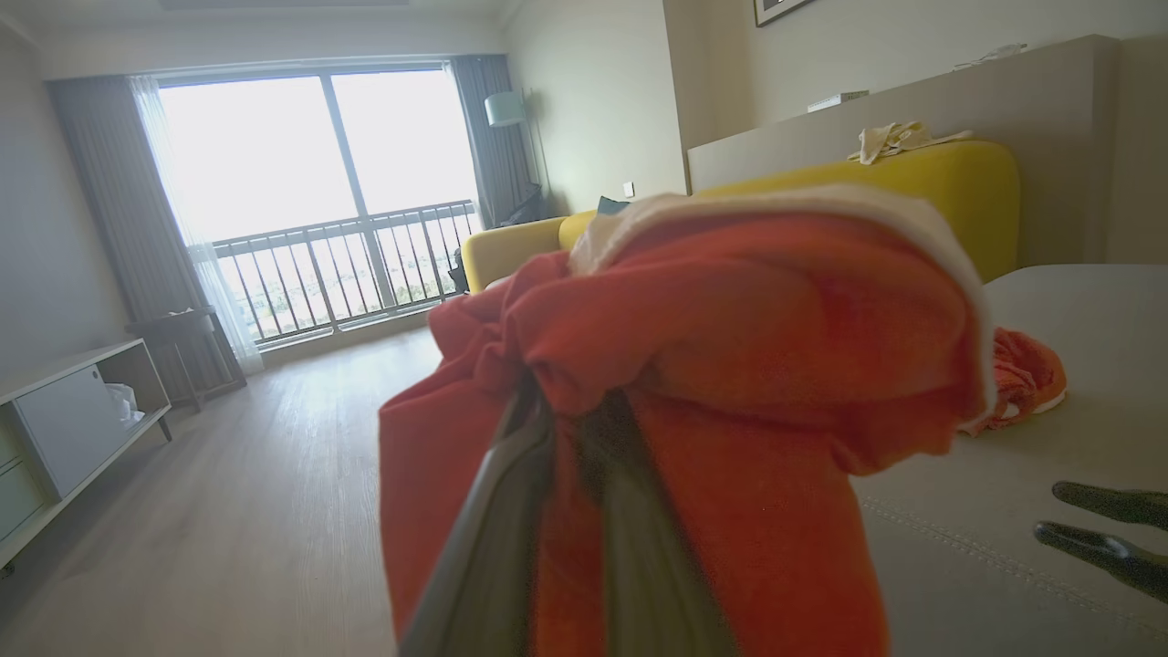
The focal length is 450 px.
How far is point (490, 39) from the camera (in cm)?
338.6
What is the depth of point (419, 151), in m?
3.372
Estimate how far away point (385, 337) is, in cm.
317.5
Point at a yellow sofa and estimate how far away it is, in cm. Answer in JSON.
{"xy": [958, 182], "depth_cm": 104.4}
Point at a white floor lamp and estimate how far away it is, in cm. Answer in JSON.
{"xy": [505, 107], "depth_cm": 322.6}
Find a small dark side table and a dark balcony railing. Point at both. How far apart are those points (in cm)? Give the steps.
Small dark side table: pixel (178, 328), depth ≈ 223.8 cm
Dark balcony railing: pixel (346, 264), depth ≈ 316.3 cm
Offset across the image ≈ 59.4 cm
Depth offset = 316.3 − 223.8 = 92.5 cm
Distance = √(offset across the image² + depth offset²) = √(59.4² + 92.5²) = 109.9 cm
